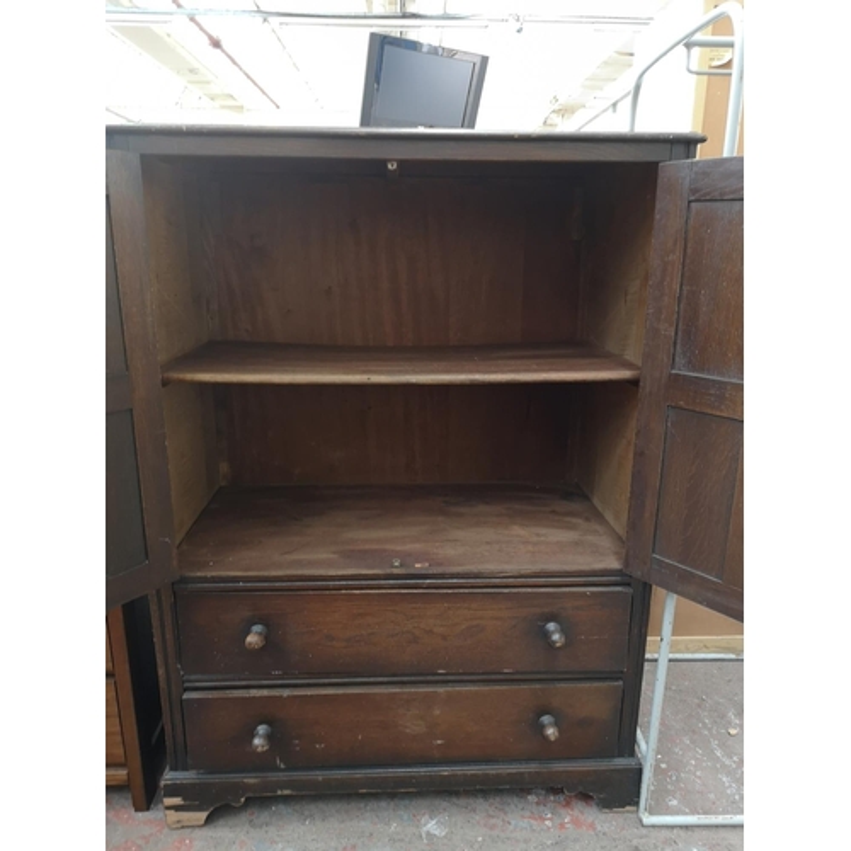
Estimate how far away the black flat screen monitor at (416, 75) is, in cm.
119.6
